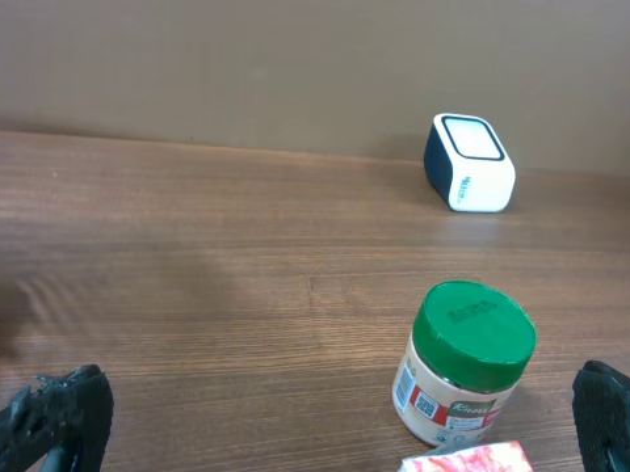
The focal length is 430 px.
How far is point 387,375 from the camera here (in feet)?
0.983

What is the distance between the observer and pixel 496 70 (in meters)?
0.585

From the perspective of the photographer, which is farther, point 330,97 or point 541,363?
point 330,97

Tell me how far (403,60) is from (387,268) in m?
0.314

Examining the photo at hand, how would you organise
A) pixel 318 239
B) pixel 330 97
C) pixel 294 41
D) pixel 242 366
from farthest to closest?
pixel 330 97 → pixel 294 41 → pixel 318 239 → pixel 242 366

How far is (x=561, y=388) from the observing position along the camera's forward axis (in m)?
0.304

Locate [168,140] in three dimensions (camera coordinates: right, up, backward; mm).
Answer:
(-194, 127, -589)

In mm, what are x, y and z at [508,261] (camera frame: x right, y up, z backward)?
(209, -28, -443)

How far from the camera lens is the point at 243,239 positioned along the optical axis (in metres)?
0.420

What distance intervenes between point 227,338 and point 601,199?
59.8 centimetres

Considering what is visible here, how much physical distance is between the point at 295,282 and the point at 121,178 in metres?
0.249

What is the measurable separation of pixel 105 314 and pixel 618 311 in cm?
45.5

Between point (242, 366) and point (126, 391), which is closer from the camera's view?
point (126, 391)

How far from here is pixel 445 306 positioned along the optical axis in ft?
0.790

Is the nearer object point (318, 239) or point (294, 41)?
point (318, 239)

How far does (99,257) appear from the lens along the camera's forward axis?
373mm

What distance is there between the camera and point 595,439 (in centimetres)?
8.0

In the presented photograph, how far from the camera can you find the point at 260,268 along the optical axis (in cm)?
38.6

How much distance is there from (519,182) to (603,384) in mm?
612

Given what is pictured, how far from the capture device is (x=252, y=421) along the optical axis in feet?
0.858

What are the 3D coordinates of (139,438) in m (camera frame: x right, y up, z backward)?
(-0.098, -0.114, -0.247)

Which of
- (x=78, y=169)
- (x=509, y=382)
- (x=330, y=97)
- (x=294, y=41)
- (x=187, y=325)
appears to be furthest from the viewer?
(x=330, y=97)

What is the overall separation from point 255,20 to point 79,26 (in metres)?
0.198
